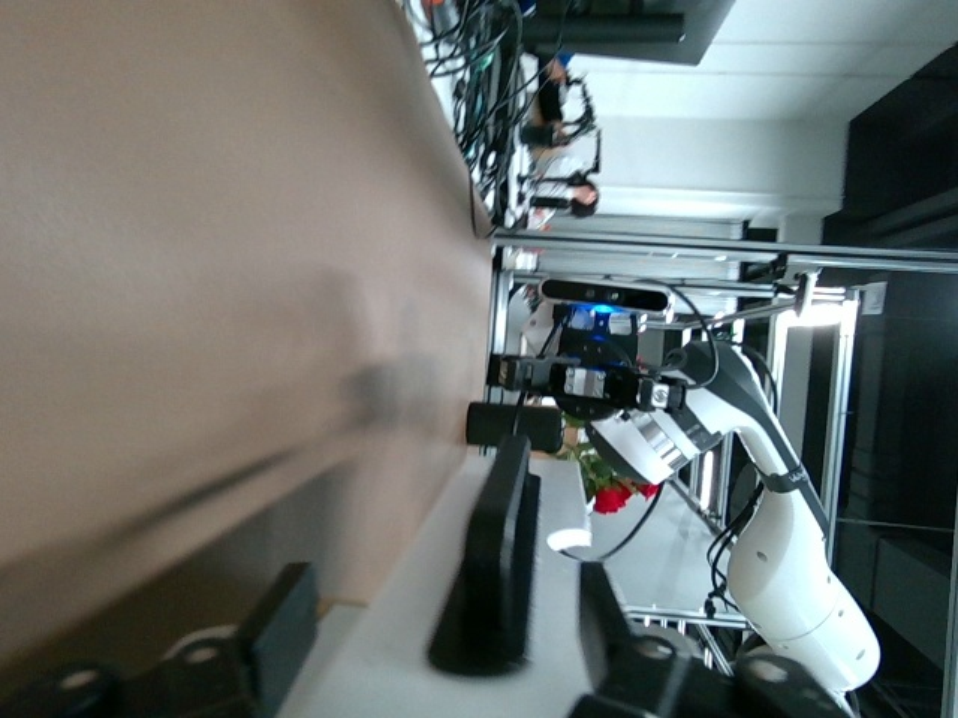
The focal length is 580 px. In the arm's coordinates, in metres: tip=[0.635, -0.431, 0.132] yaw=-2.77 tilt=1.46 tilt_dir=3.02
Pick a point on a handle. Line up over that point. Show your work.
Handle: at (499, 563)
Going straight down, the gripper lands at: (447, 584)
Error right in the picture ≈ -0.004 m
Error up in the picture ≈ 0.017 m
Picture right, in the arm's axes = (cos(yaw), sin(yaw)) = (cos(-2.77), sin(-2.77)) = (-0.932, -0.363)
Picture up, in the arm's axes = (-sin(yaw), cos(yaw)) = (0.363, -0.932)
Move = error right × picture right + error up × picture up = -0.004 × (-0.932, -0.363) + 0.017 × (0.363, -0.932) = (0.010, -0.014) m
New position = tip + move = (0.635, -0.431) + (0.010, -0.014) = (0.645, -0.445) m
Length of the move = √(0.010² + (-0.014)²) = 0.017 m
Lined up before the move (within 0.02 m)? 0.017 < 0.02, so yes
